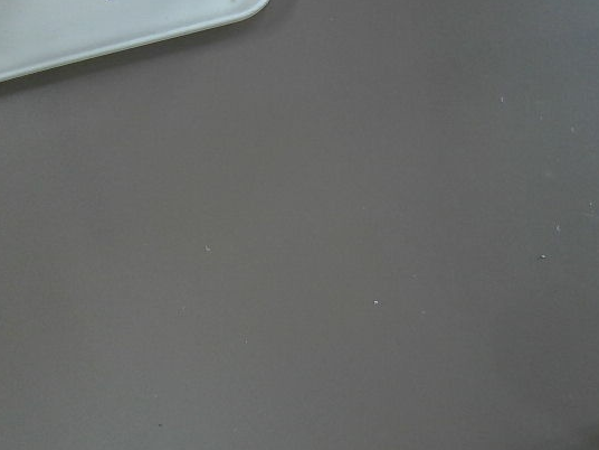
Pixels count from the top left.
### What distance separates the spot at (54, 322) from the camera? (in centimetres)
roughly 35 centimetres

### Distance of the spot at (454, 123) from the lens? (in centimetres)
roughly 33 centimetres

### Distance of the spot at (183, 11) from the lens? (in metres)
roughly 0.33 metres

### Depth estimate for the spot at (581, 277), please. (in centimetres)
roughly 33 centimetres

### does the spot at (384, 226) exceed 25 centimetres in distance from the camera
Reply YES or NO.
YES

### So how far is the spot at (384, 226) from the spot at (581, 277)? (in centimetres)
roughly 13 centimetres

